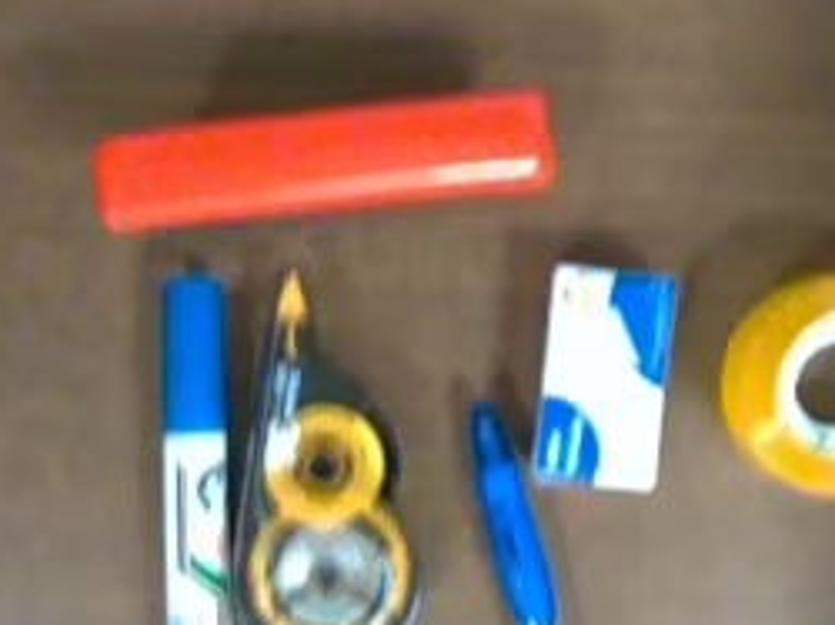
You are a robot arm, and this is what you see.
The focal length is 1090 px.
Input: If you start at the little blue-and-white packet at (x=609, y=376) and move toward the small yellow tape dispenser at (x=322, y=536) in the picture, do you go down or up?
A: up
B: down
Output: B
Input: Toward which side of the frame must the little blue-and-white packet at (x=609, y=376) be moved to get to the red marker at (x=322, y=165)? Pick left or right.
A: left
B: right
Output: A
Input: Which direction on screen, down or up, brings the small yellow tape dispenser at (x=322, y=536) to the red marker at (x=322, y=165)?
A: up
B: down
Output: A
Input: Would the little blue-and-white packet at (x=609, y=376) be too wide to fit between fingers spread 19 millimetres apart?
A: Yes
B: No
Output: A
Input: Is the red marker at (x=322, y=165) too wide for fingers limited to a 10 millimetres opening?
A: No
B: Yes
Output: B
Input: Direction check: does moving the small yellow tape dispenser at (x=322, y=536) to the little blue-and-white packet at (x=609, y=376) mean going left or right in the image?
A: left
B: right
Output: B
